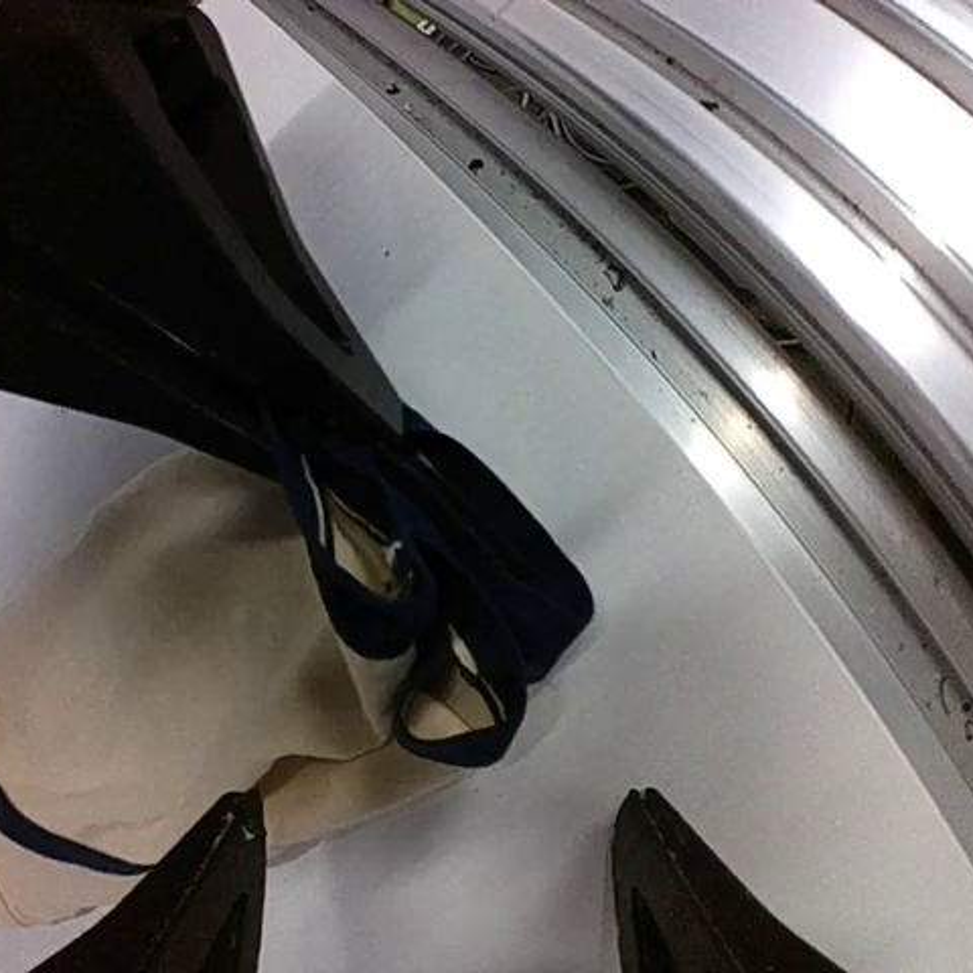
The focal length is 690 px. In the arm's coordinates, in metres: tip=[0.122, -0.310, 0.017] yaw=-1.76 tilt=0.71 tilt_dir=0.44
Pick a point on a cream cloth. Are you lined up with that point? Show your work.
Cream cloth: at (171, 669)
Where the gripper would land if it went straight down: (486, 798)
Gap right in the image ≈ -0.062 m
Gap up in the image ≈ 0.018 m
Image right, in the arm's axes = (cos(yaw), sin(yaw)) = (cos(-1.76), sin(-1.76)) = (-0.188, -0.982)
Image up, in the arm's axes = (-sin(yaw), cos(yaw)) = (0.982, -0.188)
Move = gap right × image right + gap up × image up = -0.062 × (-0.188, -0.982) + 0.018 × (0.982, -0.188) = (0.029, 0.058) m
Goal = tip + move = (0.122, -0.310) + (0.029, 0.058) = (0.151, -0.252) m
Length of the move = √(0.029² + 0.058²) = 0.065 m
Lined up (within 0.02 m)? 0.065 ≥ 0.02, so no
